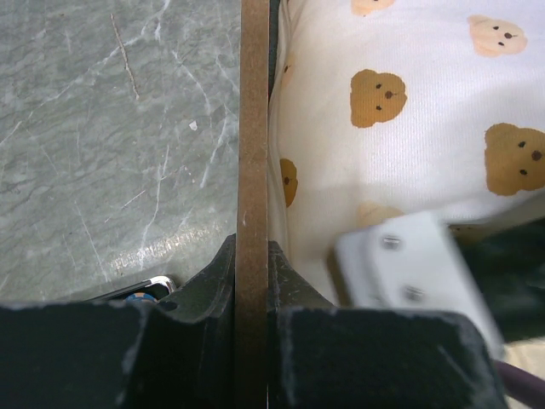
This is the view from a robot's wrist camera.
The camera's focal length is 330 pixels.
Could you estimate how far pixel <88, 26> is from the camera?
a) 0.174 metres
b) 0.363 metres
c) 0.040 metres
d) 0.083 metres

b) 0.363 metres

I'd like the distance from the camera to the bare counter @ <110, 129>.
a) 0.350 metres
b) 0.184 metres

a) 0.350 metres

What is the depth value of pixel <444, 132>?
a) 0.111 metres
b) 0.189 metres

b) 0.189 metres

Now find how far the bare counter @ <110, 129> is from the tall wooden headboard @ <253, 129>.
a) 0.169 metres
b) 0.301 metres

b) 0.301 metres

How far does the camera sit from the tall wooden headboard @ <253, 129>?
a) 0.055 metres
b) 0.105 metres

b) 0.105 metres

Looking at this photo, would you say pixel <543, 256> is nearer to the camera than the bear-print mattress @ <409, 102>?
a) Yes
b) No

a) Yes

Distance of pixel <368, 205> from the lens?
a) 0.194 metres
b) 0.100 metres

a) 0.194 metres

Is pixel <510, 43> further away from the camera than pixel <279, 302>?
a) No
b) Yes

b) Yes

